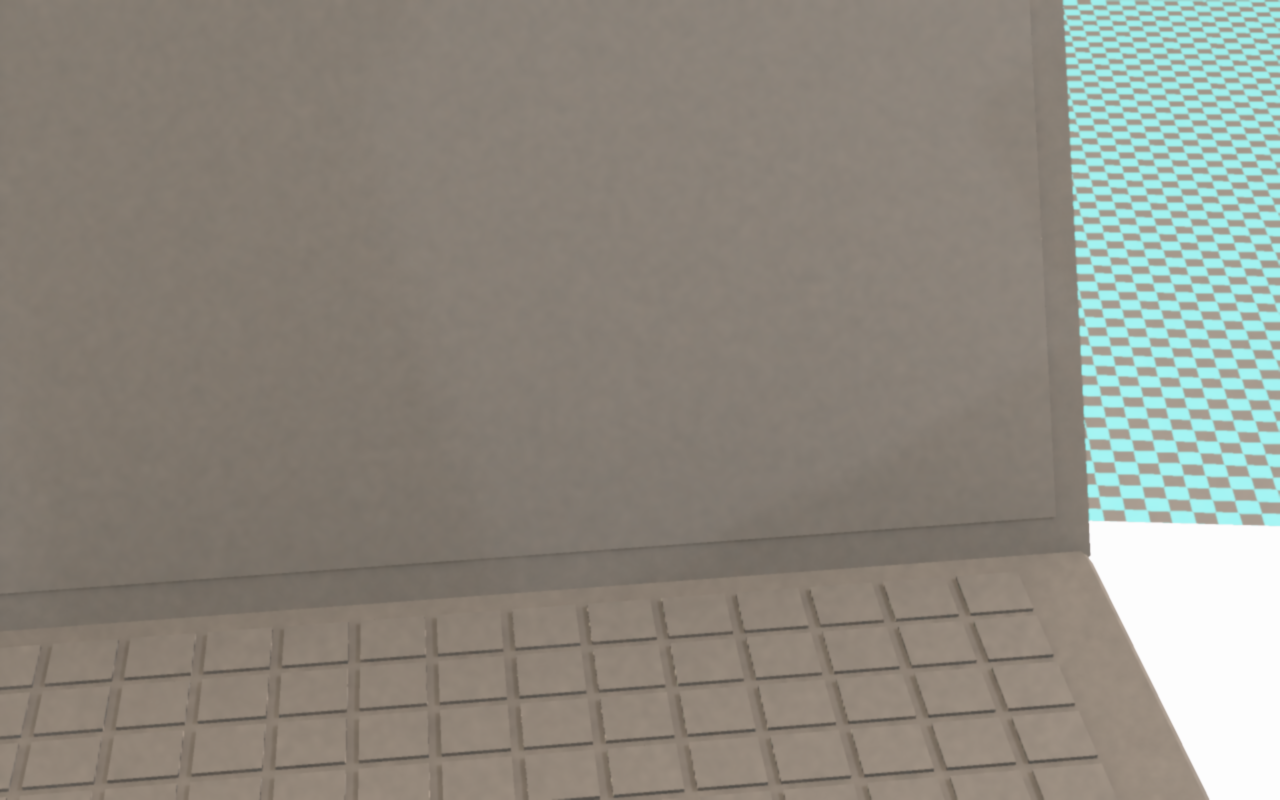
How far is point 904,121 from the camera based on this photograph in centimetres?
55.4

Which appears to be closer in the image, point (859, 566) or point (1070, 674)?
point (1070, 674)

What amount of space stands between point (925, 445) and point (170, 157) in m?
0.205

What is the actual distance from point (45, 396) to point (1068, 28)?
2726 mm

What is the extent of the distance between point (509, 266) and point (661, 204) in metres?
0.042

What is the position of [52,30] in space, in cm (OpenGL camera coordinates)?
(-14.6, 9.2, -53.5)

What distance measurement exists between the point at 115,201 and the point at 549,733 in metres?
0.172

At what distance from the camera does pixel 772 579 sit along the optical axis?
0.556m

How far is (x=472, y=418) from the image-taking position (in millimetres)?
549

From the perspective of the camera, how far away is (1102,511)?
2029 mm

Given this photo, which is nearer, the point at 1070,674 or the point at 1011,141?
the point at 1070,674

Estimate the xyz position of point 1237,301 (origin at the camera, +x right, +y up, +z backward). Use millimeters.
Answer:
(659, 109, -2382)

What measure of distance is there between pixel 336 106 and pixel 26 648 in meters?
0.155

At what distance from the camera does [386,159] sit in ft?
1.783

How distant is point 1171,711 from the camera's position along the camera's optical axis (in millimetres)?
526

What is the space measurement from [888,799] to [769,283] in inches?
5.55

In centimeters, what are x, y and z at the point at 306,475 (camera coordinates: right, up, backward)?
(-8.4, -1.9, -54.6)

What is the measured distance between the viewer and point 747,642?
53.2 cm

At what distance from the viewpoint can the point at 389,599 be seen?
0.550 metres

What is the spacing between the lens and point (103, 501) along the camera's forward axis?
0.542 meters
